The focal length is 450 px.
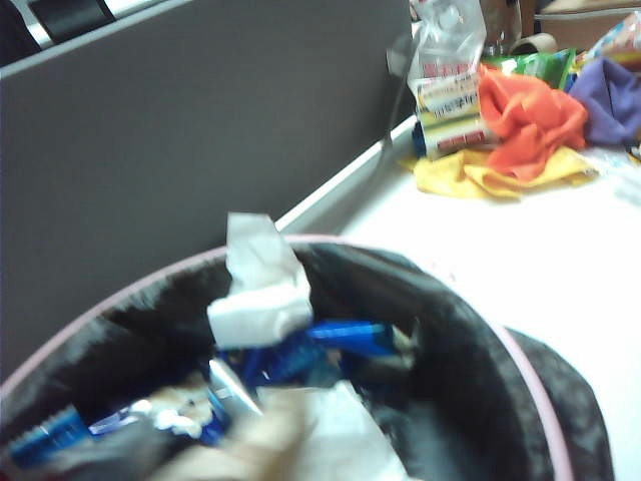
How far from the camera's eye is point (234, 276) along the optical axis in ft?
0.841

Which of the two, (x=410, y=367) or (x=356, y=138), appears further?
(x=356, y=138)

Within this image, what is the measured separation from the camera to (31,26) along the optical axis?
2507 millimetres

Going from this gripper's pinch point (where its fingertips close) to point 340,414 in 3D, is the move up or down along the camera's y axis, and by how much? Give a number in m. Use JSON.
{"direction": "down", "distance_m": 0.035}

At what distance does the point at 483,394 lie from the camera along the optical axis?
0.591 feet

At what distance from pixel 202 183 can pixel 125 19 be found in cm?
19.8

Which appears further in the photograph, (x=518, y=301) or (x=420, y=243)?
(x=420, y=243)

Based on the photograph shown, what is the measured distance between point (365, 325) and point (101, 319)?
14.1 centimetres

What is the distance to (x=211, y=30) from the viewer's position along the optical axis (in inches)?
21.03

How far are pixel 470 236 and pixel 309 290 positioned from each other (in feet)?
1.391

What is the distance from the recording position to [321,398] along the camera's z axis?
0.199m

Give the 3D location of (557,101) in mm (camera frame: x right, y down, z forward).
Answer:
(341, -209, 682)

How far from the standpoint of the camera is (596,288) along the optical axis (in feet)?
1.677

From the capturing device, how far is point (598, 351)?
452 millimetres

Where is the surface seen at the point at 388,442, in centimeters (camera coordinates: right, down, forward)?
(2.5, 8.5, 19.4)

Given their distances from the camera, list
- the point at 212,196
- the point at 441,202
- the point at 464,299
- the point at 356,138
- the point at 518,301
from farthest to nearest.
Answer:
the point at 356,138 → the point at 441,202 → the point at 212,196 → the point at 518,301 → the point at 464,299

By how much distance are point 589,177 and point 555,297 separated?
0.240 meters

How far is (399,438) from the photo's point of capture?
0.196 meters

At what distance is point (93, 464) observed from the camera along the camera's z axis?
16.1 centimetres

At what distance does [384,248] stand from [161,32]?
1.314 feet

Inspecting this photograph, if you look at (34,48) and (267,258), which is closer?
(267,258)

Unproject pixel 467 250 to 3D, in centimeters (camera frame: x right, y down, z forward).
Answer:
(18.3, 1.1, 60.3)

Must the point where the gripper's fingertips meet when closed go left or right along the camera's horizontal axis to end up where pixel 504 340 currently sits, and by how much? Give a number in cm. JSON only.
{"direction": "right", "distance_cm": 8.0}

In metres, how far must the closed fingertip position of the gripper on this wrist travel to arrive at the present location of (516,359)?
0.115

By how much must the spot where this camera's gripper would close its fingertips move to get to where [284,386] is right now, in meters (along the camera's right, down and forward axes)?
(-0.012, 0.033, 0.128)

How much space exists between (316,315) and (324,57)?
0.527m

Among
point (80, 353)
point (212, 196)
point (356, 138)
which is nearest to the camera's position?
point (80, 353)
